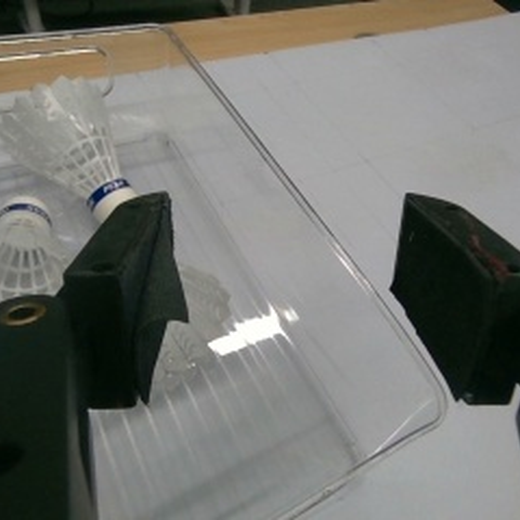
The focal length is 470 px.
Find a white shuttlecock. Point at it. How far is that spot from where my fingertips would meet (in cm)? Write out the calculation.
Where the fingertips would meet: at (283, 240), depth ~ 10.8 cm
White shuttlecock: at (57, 135), depth ~ 25.0 cm
Ahead = object depth - fingertip depth = 25.0 - 10.8 = 14.2 cm
Right of the fingertips ~ -11.4 cm
Down from the fingertips ~ -6.2 cm
Total distance = sqrt(ahead**2 + right**2 + down**2) = sqrt(14.2**2 + (-11.4)**2 + (-6.2)**2) = 19.2 cm
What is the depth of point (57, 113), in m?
0.247
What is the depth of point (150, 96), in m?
0.315
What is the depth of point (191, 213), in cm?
28.9
